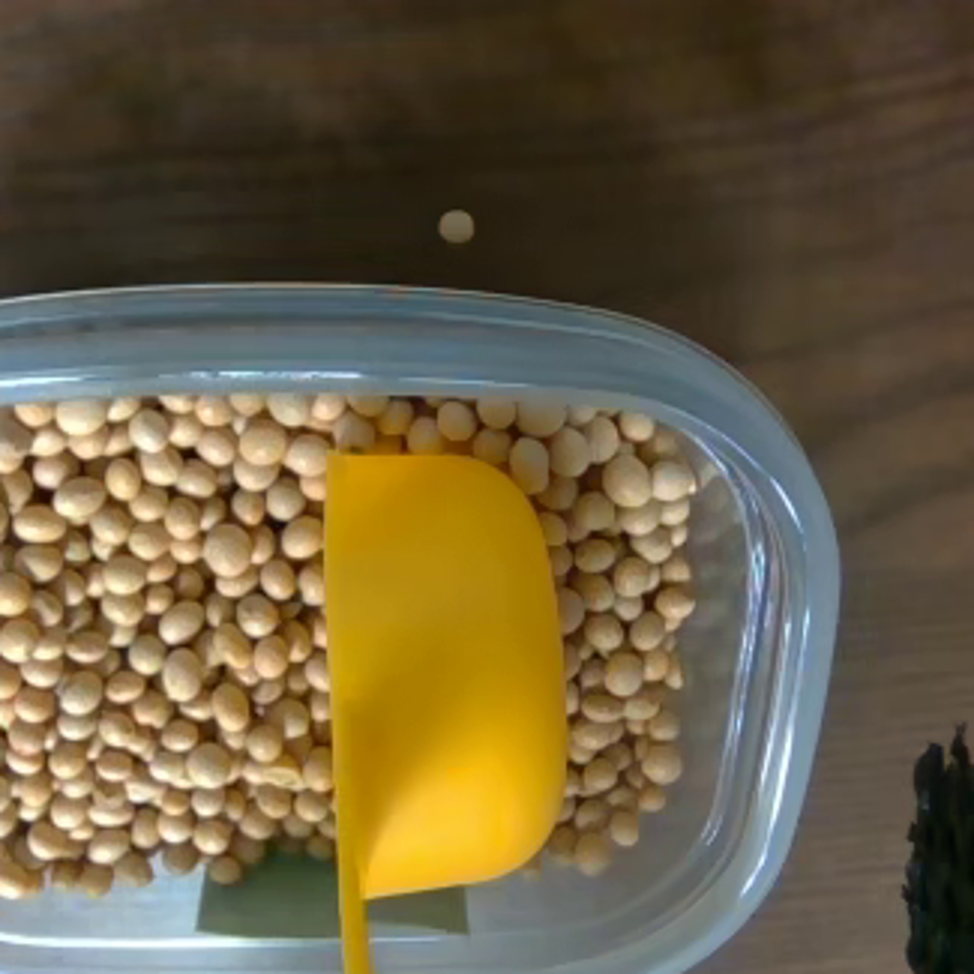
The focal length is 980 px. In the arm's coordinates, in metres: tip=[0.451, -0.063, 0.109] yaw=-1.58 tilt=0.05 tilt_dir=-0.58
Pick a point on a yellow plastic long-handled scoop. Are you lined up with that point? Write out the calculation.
Yellow plastic long-handled scoop: at (442, 600)
Where the gripper would land: (382, 687)
Error right in the picture ≈ 0.008 m
Error up in the picture ≈ 0.010 m
Picture right, in the arm's axes = (cos(yaw), sin(yaw)) = (cos(-1.58), sin(-1.58)) = (-0.009, -1.000)
Picture up, in the arm's axes = (-sin(yaw), cos(yaw)) = (1.000, -0.009)
Move = error right * picture right + error up * picture up = 0.008 * (-0.009, -1.000) + 0.010 * (1.000, -0.009) = (0.010, -0.008) m
Target = tip + move = (0.451, -0.063) + (0.010, -0.008) = (0.461, -0.071) m
Distance to move = sqrt(0.010^2 + (-0.008)^2) = 0.013 m
Lined up (within 0.02 m)? 0.013 < 0.02, so yes
